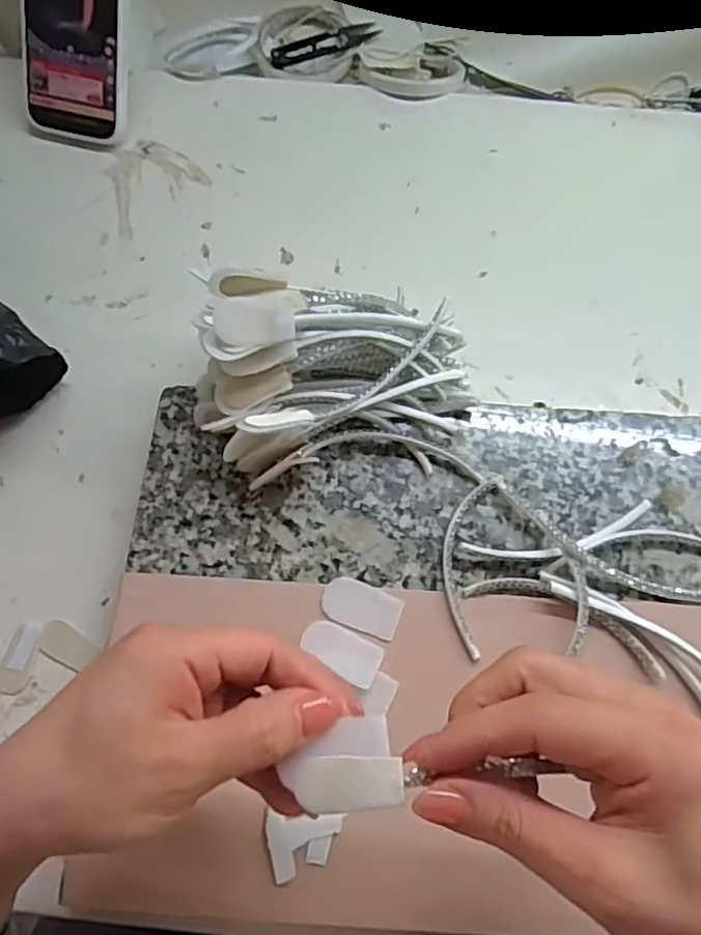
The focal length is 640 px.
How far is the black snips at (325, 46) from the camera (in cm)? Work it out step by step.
Opposite edges: (269, 62), (380, 29)
Real size: about 10.3 cm
Size in pixels = sqrt((380 - 269)^2 + (62 - 29)^2) = 116 px
Distance from the camera = focal length * real size / size in pixels = 640 * 10.3 / 116 = 56.8 cm
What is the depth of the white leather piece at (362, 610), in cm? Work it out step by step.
Opposite edges: (322, 593), (399, 621)
Real size: about 4.4 cm
Size in pixels = sqrt((399 - 322)^2 + (621 - 593)^2) = 82 px
Distance from the camera = focal length * real size / size in pixels = 640 * 4.4 / 82 = 34.3 cm
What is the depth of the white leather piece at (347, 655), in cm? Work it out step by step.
Opposite edges: (303, 632), (377, 672)
Real size: about 4.5 cm
Size in pixels = sqrt((377 - 303)^2 + (672 - 632)^2) = 84 px
Distance from the camera = focal length * real size / size in pixels = 640 * 4.5 / 84 = 34.3 cm
